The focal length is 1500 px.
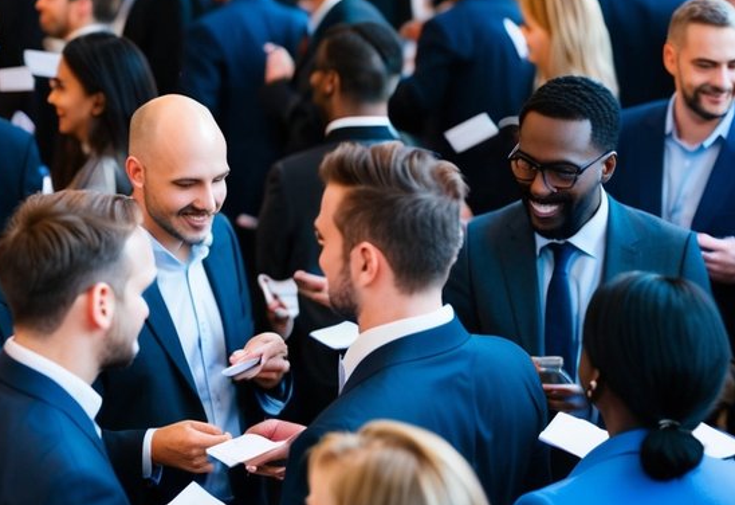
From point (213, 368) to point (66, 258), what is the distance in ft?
3.61

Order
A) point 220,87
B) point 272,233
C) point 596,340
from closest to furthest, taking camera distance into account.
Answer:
point 596,340 < point 272,233 < point 220,87

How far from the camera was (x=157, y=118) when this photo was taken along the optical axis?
338cm

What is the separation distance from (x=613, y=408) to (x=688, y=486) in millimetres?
161

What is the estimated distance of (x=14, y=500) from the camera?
2.24m

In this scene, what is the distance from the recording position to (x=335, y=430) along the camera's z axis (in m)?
2.42

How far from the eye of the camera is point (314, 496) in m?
1.87

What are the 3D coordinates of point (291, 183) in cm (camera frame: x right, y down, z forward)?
(-21, -19, 414)

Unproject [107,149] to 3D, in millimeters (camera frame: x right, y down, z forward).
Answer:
(-734, -290, 4196)

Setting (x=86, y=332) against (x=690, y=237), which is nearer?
(x=86, y=332)

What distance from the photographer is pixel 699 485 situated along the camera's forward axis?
7.72ft

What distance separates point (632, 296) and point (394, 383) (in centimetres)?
44

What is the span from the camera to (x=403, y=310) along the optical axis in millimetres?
2617

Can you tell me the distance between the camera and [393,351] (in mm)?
2565

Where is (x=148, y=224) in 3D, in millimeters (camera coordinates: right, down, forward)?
(-505, -63, 3424)

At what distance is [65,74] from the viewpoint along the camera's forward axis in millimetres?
4207

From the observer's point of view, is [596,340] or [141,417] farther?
[141,417]

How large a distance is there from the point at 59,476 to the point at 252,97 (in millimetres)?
3931

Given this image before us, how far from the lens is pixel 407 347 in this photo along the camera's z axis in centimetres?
257

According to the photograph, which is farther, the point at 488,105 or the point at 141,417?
the point at 488,105

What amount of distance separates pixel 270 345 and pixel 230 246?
38 cm

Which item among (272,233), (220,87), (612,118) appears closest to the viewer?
(612,118)

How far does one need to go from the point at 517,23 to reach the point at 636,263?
103 inches
